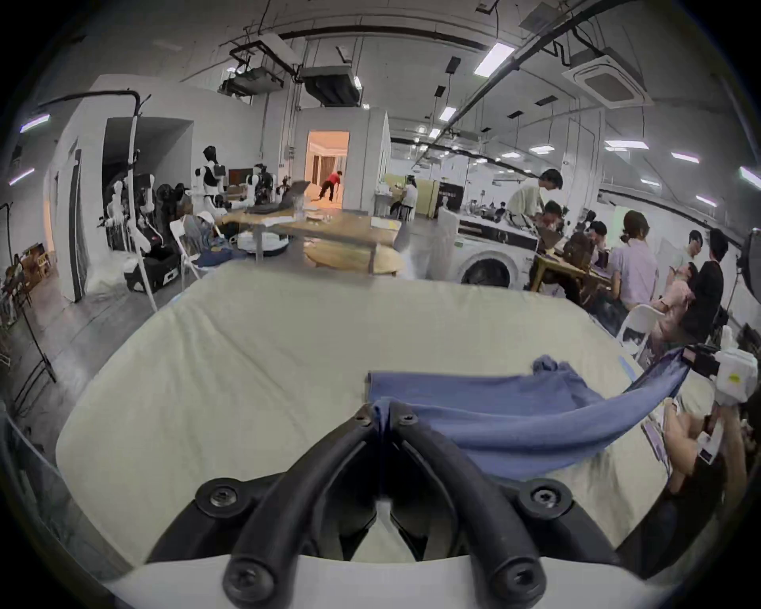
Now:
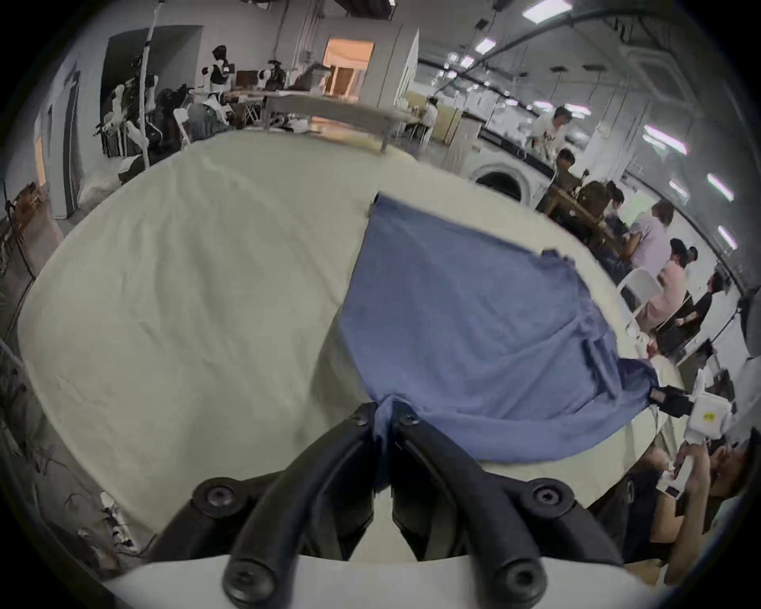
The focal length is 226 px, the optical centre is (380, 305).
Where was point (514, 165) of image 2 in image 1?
[497, 249]
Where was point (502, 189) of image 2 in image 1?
[490, 274]
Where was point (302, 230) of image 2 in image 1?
[311, 433]
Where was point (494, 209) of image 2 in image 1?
[484, 323]
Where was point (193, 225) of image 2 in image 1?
[216, 425]
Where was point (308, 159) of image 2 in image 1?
[302, 316]
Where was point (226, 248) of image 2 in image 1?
[253, 458]
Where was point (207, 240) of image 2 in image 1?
[235, 447]
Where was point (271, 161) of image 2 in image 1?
[268, 325]
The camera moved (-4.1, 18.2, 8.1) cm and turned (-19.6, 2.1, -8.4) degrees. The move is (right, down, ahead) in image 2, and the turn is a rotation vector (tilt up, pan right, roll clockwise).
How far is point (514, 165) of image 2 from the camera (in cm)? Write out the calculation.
Match in image 1: (497, 249)
Lens distortion: too large to triangulate
Depth ≈ 100.9 cm
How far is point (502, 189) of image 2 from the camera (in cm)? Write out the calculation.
Match in image 1: (490, 274)
Lens distortion: too large to triangulate
Depth ≈ 117.1 cm
